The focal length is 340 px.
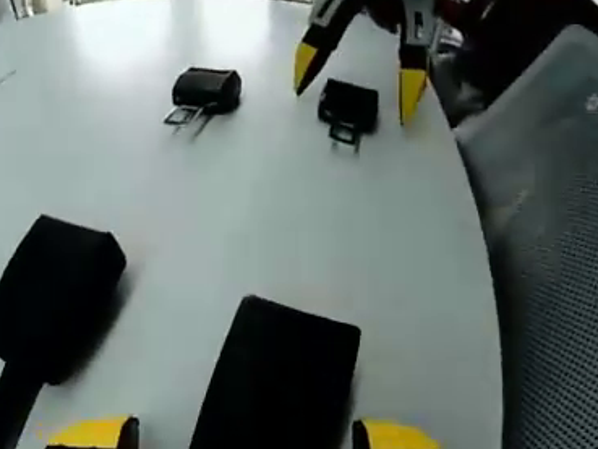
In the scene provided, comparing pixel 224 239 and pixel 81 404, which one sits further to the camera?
pixel 224 239

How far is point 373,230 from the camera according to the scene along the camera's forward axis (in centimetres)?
20.3

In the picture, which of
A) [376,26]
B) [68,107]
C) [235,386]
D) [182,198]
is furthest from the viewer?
[376,26]

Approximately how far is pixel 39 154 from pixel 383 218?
250 mm

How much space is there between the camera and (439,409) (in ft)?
0.450

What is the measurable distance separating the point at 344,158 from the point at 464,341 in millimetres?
148

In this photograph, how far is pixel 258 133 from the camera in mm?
248

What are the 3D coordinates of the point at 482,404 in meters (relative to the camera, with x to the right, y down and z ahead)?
(0.099, 0.087, 0.141)

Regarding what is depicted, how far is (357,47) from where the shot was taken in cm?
43.9

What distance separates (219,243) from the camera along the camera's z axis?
0.176m

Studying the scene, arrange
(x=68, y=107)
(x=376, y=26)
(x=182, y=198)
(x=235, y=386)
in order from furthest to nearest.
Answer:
(x=376, y=26)
(x=68, y=107)
(x=182, y=198)
(x=235, y=386)

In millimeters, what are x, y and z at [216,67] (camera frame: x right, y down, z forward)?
(-79, -165, 323)

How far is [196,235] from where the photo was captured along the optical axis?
0.579ft

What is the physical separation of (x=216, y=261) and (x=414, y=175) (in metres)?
0.163

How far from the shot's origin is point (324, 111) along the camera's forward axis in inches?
10.66

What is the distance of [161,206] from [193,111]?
106mm

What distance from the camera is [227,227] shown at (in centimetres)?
18.4

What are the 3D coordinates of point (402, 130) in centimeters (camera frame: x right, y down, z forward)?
(9.5, -8.5, 29.4)

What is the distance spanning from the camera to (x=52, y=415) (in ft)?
0.326

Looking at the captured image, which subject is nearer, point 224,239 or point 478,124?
point 224,239

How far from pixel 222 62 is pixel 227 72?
3.31 inches

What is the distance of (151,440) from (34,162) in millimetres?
211

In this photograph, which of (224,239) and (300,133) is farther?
(300,133)
